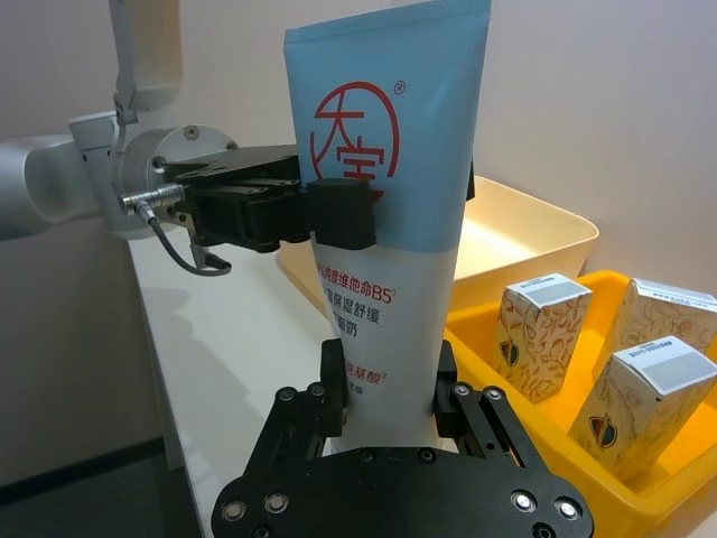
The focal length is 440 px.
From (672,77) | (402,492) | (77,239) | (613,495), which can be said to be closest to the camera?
(402,492)

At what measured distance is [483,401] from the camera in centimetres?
14.8

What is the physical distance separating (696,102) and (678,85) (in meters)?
0.025

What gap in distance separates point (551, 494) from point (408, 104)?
0.105 meters

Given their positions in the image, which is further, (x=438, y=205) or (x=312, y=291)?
(x=312, y=291)

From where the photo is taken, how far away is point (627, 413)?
0.847ft

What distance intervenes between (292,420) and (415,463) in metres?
0.044

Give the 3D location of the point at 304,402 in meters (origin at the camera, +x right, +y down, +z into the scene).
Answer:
(-0.019, 0.044, 0.146)

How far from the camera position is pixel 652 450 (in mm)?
283

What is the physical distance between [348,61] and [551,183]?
1.758 ft

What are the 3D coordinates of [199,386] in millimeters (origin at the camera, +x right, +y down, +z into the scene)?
(-130, 95, 356)

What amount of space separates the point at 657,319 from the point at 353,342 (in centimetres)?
30.3

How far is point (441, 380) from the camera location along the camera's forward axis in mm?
155

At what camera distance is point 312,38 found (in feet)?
0.397

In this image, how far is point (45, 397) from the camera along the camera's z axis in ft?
2.807

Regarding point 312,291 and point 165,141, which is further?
point 312,291

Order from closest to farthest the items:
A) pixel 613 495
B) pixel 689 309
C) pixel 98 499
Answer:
1. pixel 613 495
2. pixel 689 309
3. pixel 98 499

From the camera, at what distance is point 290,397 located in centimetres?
14.8

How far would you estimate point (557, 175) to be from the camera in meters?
0.573

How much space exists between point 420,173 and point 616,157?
48.3 centimetres

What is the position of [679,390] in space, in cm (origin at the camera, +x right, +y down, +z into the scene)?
(17.9, 6.9, 24.5)

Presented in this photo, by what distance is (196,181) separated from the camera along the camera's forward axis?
150 millimetres

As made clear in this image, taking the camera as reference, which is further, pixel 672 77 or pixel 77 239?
pixel 77 239
